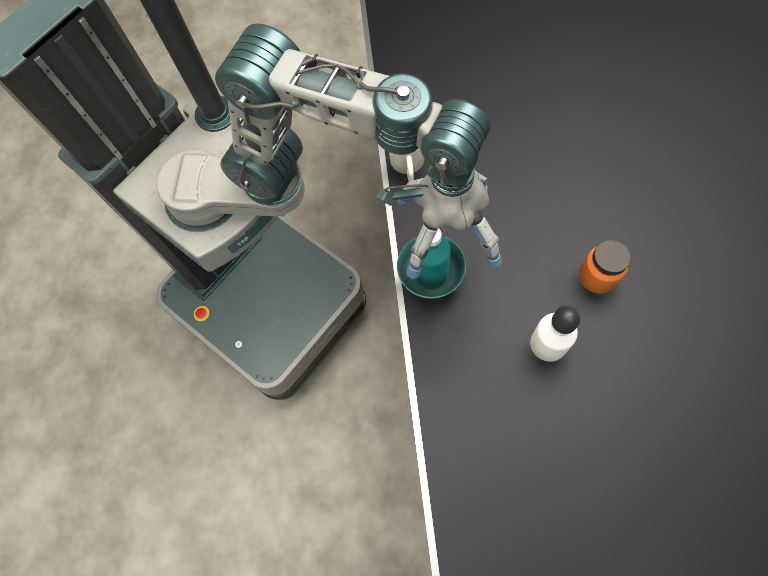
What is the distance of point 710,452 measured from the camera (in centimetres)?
106.8

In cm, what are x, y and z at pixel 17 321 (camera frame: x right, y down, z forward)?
(-127.2, 11.6, 215.5)

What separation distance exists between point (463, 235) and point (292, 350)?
75.9 cm

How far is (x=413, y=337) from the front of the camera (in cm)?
117.1

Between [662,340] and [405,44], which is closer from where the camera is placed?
[662,340]

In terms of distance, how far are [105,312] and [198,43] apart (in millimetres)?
1170

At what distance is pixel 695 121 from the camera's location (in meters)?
1.297

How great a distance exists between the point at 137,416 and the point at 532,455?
141.4 centimetres

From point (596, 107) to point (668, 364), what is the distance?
0.563 m

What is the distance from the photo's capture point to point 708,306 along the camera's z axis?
1158 millimetres

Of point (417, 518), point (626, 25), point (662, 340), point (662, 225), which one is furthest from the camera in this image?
point (417, 518)

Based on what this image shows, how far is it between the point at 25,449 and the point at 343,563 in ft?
3.569

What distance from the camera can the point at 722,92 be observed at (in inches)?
51.89

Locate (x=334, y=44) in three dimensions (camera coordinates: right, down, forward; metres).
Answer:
(-0.199, -0.978, 2.494)

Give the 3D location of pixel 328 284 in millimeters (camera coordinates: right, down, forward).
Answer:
(-167, -11, 1864)

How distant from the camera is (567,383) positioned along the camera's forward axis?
1124mm

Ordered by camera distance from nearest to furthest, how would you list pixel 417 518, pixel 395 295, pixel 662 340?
pixel 662 340
pixel 417 518
pixel 395 295

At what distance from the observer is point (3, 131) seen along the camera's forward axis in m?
2.441

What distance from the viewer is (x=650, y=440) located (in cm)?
108.1

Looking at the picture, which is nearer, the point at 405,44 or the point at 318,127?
the point at 405,44

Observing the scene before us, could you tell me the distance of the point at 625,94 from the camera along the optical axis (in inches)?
52.39

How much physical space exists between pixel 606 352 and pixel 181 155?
2.938 ft

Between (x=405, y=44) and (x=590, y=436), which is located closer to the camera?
(x=590, y=436)
